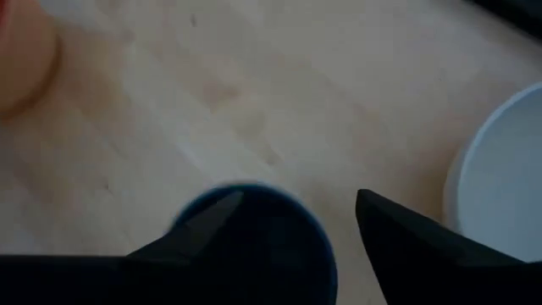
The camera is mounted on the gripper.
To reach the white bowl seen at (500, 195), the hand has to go right.
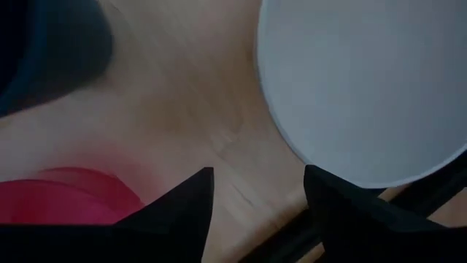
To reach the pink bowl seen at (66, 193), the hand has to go left.
